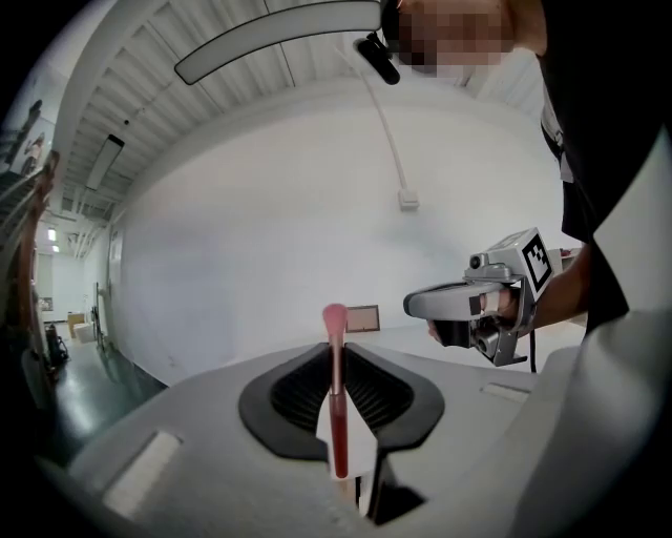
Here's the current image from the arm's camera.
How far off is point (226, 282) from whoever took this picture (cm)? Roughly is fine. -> Depth: 81 cm.
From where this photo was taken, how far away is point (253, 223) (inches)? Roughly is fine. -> 32 in from the camera.
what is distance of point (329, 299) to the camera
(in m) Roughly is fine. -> About 0.73 m.
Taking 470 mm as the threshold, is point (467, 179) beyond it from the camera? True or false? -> true
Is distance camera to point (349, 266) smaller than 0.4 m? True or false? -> false
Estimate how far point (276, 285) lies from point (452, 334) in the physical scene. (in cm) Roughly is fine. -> Close to 75 cm.
